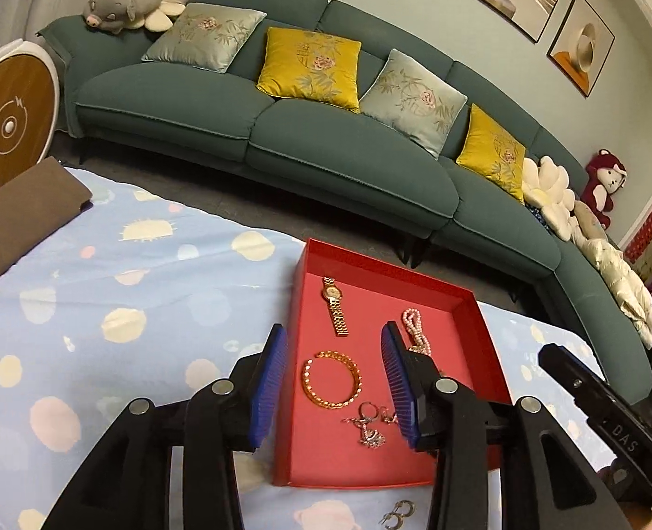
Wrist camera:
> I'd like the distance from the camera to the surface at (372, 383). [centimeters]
Roughly 26.5cm from the viewpoint.
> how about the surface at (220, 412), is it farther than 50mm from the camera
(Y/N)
Y.
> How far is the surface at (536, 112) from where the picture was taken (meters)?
Roughly 1.282m from the viewpoint.
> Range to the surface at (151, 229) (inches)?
11.4in or so.
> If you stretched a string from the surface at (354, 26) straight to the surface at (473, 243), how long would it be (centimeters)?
112.9cm
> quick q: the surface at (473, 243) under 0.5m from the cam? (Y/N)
N.
